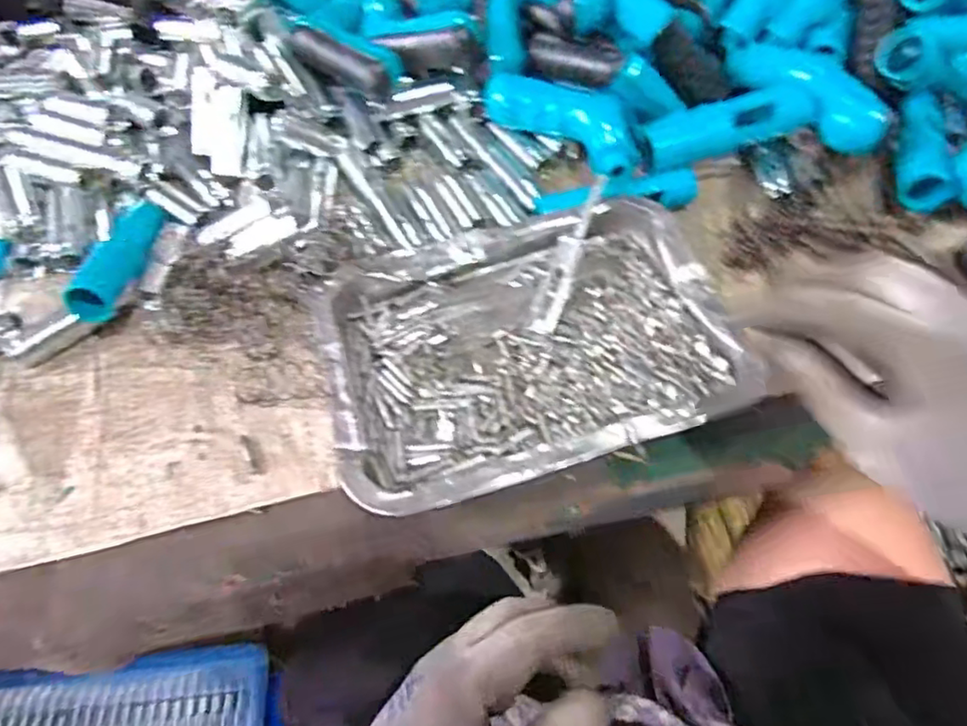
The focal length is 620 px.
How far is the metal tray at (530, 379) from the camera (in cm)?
39.8
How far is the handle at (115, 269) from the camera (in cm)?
46.0
